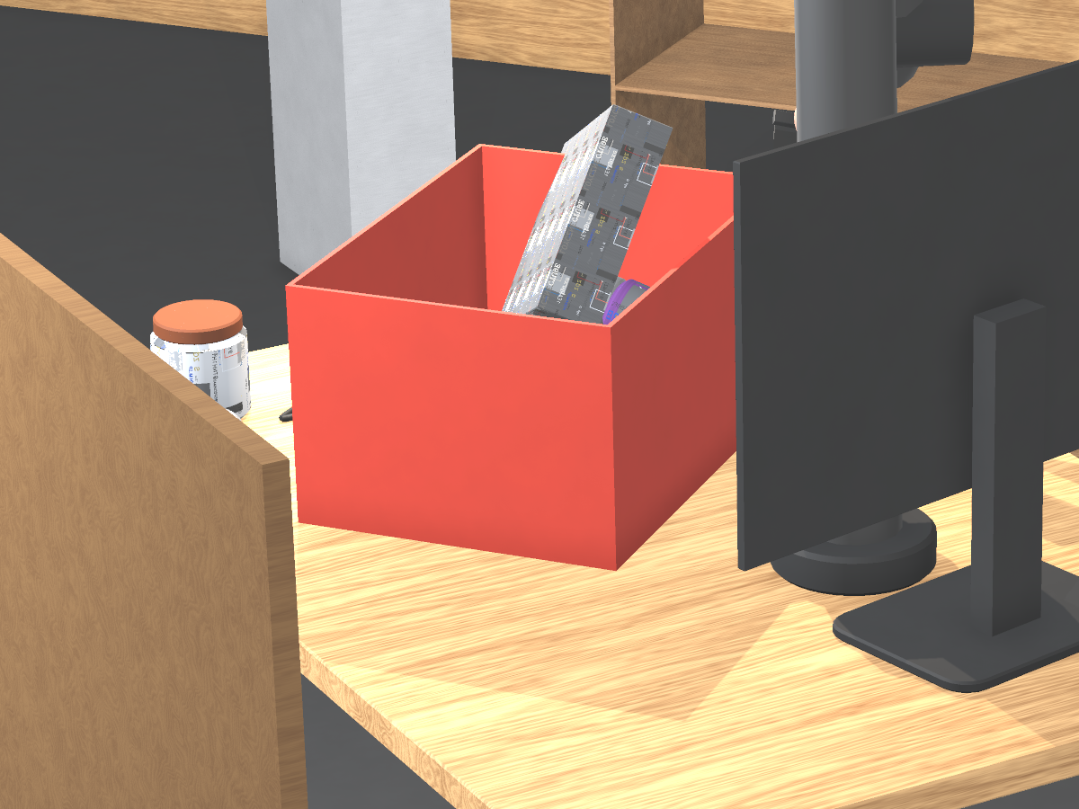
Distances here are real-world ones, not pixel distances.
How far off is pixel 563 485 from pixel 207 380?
0.453 meters

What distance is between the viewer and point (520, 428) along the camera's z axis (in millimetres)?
3618

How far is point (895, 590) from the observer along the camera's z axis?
3.573m

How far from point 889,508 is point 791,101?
5.528ft

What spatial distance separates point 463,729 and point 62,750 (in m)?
0.315

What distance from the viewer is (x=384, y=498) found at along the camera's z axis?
3699mm

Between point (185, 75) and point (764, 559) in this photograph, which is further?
point (185, 75)

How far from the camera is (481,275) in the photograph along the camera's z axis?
4.031 meters

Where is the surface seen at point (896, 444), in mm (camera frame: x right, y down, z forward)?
(279, 31, 3370)

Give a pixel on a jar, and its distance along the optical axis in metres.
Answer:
(207, 349), 3.917 metres

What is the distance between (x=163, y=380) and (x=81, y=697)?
0.384m

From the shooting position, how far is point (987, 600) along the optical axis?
345.8cm

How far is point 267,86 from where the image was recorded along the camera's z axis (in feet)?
25.142

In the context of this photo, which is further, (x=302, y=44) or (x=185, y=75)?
(x=185, y=75)

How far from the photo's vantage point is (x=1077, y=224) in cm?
343.2

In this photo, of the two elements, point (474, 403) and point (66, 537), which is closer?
point (66, 537)

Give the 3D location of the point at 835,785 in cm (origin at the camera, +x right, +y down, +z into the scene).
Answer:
(22.4, 28.8, 325.2)

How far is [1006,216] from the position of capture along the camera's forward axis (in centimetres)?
337.7
